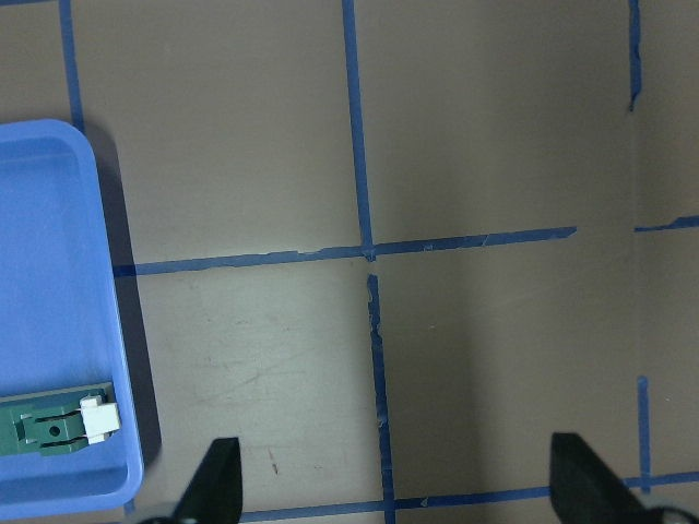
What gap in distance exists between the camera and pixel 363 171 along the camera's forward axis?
1.447ft

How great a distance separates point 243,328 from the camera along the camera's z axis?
0.454m

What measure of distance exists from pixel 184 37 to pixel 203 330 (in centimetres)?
25.2

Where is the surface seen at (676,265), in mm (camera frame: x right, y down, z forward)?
(290, 2, 453)

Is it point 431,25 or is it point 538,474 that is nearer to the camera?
point 431,25

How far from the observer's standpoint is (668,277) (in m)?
0.454

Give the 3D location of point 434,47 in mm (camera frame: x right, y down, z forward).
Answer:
(69, -185, 431)

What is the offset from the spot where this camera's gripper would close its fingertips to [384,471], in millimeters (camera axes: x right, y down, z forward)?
(18, 134, 309)

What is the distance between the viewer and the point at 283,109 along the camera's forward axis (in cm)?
43.5

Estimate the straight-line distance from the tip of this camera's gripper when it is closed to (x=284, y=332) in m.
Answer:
0.303

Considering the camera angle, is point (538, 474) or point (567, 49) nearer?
point (567, 49)

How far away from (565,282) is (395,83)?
9.06 inches

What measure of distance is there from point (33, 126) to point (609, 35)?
48.4 cm

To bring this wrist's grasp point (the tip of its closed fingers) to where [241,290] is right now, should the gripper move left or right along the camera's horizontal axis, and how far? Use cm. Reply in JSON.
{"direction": "left", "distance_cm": 11.1}

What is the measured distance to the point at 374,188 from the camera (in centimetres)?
44.3

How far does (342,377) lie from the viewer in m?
0.459

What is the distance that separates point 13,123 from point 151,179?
11.0 centimetres

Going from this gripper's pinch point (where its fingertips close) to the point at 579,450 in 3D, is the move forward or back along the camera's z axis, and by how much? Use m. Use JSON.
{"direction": "back", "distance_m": 0.030}

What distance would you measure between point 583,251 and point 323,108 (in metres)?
0.261

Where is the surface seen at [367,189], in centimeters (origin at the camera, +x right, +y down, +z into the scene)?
(1.3, -6.5, 44.3)

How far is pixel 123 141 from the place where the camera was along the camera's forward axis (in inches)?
17.14

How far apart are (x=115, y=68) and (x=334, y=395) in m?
0.342

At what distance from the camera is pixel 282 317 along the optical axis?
45.3 cm

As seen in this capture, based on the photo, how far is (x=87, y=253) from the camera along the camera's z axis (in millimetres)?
442
